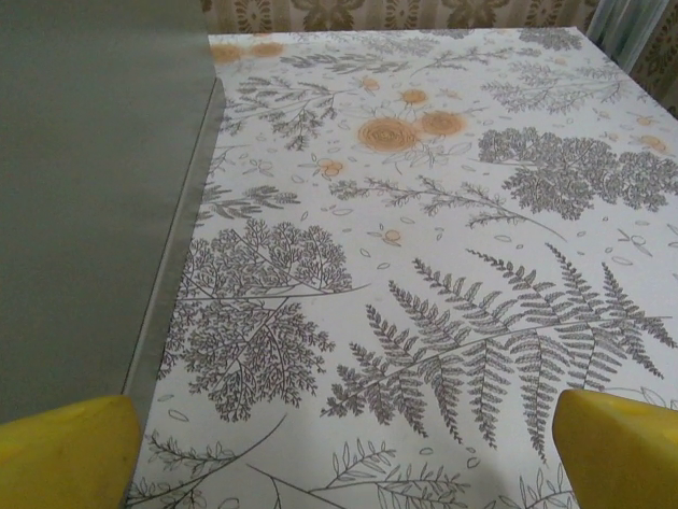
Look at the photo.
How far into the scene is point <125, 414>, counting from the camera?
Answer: ~8.9 centimetres
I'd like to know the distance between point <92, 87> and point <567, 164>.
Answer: ~26.1 centimetres
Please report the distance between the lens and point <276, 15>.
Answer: ~39.6 centimetres
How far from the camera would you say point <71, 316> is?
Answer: ~12.0 centimetres
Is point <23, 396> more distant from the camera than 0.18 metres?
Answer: no
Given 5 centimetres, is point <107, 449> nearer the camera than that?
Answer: no
